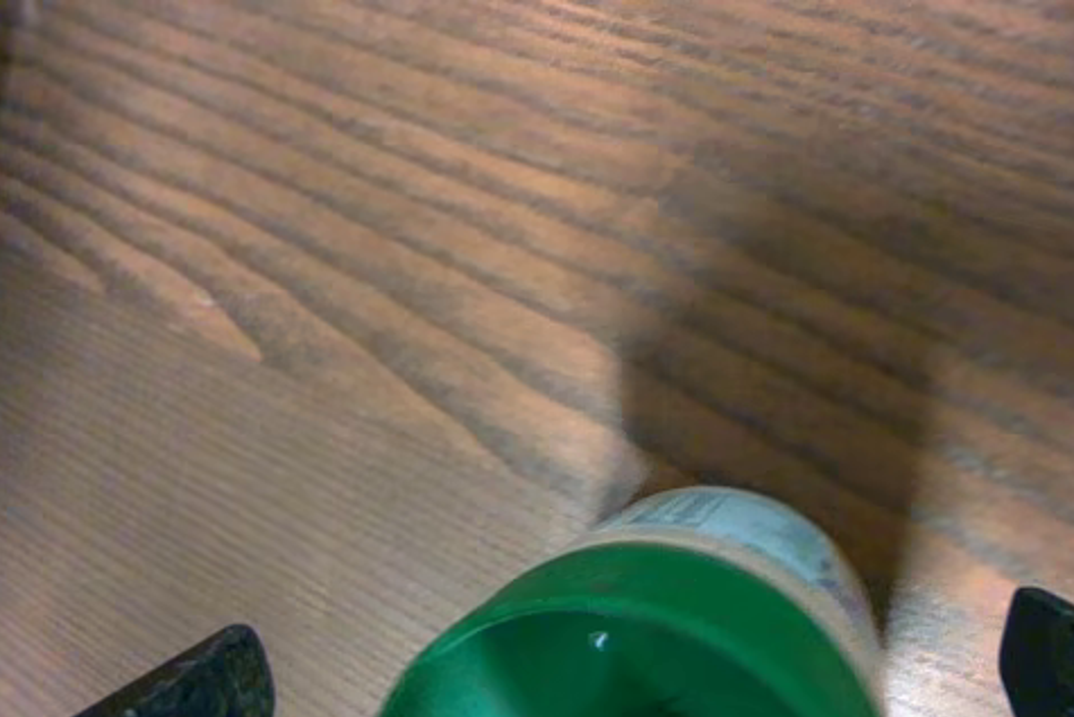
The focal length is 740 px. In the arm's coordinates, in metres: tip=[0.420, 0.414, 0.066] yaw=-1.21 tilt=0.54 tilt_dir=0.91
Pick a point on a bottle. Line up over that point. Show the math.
Bottle: pixel (650, 686)
Where the gripper would land: (613, 673)
Offset right in the image ≈ 0.009 m
Offset up in the image ≈ 0.004 m
Image right, in the arm's axes = (cos(yaw), sin(yaw)) = (cos(-1.21), sin(-1.21)) = (0.353, -0.936)
Image up, in the arm's axes = (-sin(yaw), cos(yaw)) = (0.936, 0.353)
Move = offset right × image right + offset up × image up = 0.009 × (0.353, -0.936) + 0.004 × (0.936, 0.353) = (0.007, -0.007) m
New position = tip + move = (0.420, 0.414) + (0.007, -0.007) = (0.427, 0.407) m
Distance to move = √(0.007² + (-0.007)²) = 0.010 m
Lined up to begin with (within 0.02 m)? 0.010 < 0.02, so yes
